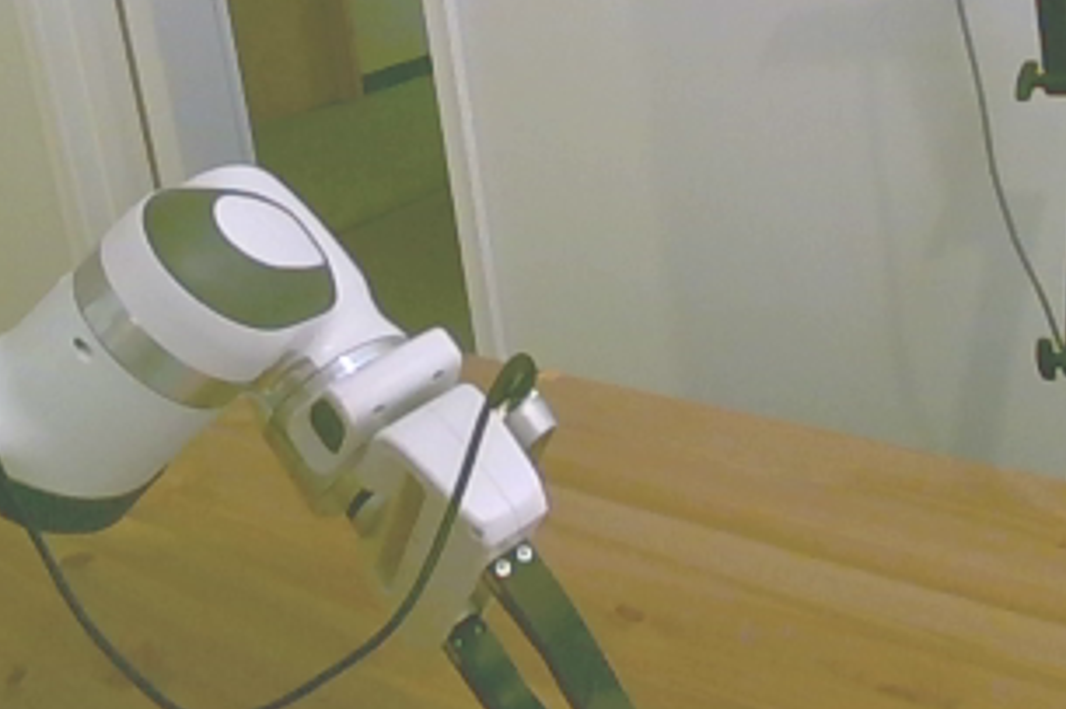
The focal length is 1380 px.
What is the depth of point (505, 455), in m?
0.587
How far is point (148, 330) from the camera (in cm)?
58.8
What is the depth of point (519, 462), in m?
0.586
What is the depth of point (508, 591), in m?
0.593
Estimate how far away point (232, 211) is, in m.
0.621
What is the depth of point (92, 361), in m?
0.596
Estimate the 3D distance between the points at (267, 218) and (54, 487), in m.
0.151
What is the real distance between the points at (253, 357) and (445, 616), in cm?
16.2
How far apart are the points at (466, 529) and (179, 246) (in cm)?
17.2
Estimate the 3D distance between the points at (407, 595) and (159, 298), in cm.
21.3
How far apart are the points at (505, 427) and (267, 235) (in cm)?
14.0
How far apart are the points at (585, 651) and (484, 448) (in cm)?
9.8
